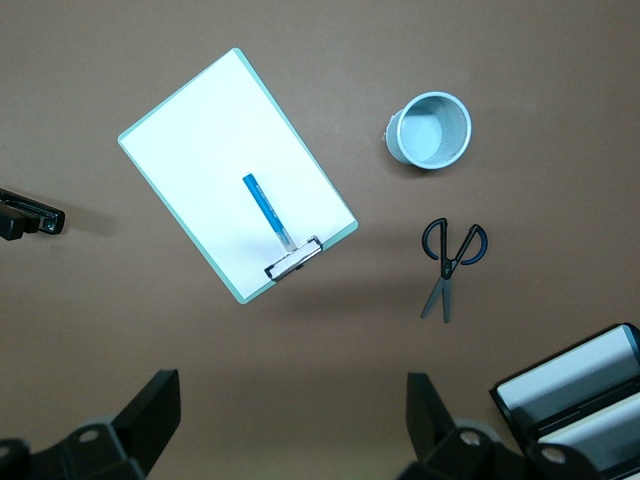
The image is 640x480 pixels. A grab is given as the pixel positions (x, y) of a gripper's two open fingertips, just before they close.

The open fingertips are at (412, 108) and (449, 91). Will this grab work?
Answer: No

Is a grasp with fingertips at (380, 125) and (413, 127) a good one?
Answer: Yes

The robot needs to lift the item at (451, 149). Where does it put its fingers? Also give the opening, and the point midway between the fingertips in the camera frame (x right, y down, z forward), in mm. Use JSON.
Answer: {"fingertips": [[404, 132], [472, 137]], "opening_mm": 87, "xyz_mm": [147, -136, 491]}

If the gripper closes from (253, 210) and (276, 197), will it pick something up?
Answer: Yes

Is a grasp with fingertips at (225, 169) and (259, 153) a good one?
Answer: No

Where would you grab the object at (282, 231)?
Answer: [[255, 214], [278, 201]]

